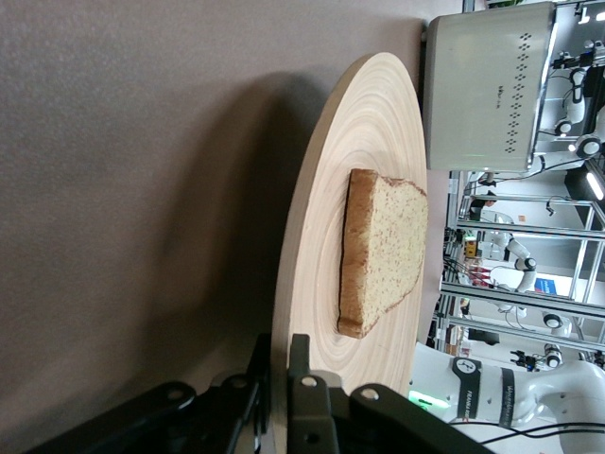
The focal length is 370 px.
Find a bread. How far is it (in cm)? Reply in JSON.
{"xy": [388, 208], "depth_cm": 26.2}
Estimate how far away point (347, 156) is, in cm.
22.7
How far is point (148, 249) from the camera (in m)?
0.138
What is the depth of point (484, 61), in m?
0.535
